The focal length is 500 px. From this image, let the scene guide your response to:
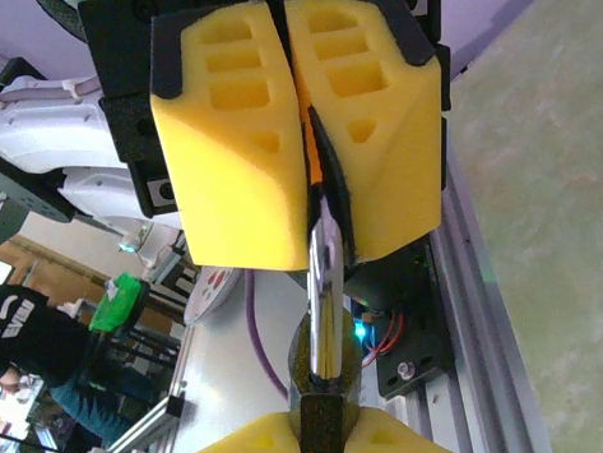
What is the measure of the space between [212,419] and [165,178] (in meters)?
0.572

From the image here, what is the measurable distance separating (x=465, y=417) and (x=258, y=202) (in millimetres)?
295

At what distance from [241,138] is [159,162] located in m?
0.082

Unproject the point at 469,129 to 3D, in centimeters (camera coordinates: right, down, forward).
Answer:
(16.3, -9.4, 48.1)

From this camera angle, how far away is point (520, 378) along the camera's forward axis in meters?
0.297

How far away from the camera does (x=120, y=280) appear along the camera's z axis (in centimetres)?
250.7

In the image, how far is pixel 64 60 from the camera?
0.670 metres

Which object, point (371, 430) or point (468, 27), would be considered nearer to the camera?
point (371, 430)

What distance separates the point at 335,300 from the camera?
0.075 m

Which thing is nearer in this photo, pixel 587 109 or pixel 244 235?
pixel 244 235

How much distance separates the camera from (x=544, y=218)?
13.56 inches

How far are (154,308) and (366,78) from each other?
10.275ft

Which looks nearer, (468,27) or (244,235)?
(244,235)

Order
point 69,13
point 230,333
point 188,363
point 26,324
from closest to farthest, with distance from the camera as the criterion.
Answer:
point 69,13 < point 230,333 < point 188,363 < point 26,324

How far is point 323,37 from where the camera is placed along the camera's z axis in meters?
0.099

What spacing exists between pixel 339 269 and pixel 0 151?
431 mm

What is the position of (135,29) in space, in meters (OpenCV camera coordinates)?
(-0.043, -0.050, 0.130)

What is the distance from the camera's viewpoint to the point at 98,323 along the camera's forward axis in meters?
2.590

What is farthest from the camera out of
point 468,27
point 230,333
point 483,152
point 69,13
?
point 230,333

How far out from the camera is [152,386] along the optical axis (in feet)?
9.445

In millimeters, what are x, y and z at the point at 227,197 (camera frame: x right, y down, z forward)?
(-12, -5, 84)

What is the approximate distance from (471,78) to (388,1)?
465mm

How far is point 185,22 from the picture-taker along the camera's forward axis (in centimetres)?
10.8
